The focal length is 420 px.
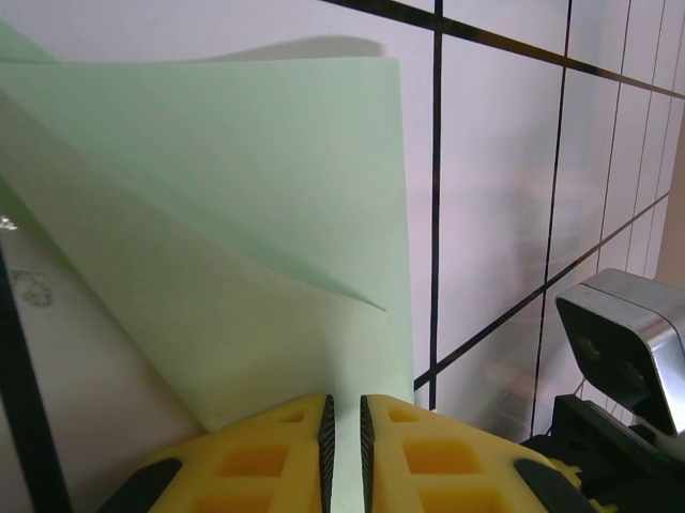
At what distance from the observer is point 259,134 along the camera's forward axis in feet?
0.244

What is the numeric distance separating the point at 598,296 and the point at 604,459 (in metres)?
0.065

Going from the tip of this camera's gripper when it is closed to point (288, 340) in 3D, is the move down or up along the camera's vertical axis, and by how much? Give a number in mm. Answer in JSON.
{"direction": "up", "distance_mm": 18}

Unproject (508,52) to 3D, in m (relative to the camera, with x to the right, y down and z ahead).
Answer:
(0.055, -0.068, 0.138)

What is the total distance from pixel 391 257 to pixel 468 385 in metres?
0.076

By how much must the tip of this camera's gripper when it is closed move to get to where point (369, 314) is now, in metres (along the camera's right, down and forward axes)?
(0.006, -0.021, 0.010)

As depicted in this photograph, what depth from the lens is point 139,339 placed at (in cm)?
6.5

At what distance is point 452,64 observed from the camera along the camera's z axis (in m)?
0.115

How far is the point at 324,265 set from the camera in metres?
0.091

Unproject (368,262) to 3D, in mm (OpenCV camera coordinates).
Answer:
(7, 1, 102)

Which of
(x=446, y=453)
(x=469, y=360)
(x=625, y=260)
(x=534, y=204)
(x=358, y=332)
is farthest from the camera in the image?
(x=625, y=260)

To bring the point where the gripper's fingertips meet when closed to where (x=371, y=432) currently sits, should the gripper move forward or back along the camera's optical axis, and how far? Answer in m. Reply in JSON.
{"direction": "back", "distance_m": 0.019}

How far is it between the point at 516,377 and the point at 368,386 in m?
0.116

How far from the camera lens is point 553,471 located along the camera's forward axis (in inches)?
2.40

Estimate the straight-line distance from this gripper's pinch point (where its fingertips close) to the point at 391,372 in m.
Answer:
0.023

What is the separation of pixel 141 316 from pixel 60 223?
0.058 ft

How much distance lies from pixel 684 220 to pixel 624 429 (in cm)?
46.7

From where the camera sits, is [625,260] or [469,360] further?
[625,260]

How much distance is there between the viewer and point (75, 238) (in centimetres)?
5.6

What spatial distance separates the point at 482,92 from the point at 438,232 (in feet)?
0.152

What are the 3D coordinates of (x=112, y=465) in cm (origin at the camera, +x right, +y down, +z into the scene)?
(-3.5, 3.2, 6.5)

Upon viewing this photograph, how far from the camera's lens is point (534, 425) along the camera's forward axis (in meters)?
0.228

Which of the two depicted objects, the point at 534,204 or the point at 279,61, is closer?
the point at 279,61

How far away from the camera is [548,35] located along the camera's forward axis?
0.524ft

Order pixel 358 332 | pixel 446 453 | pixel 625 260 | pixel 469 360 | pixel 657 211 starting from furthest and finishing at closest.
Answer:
1. pixel 657 211
2. pixel 625 260
3. pixel 469 360
4. pixel 358 332
5. pixel 446 453

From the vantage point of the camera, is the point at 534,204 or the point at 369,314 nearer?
the point at 369,314

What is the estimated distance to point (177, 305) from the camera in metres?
0.068
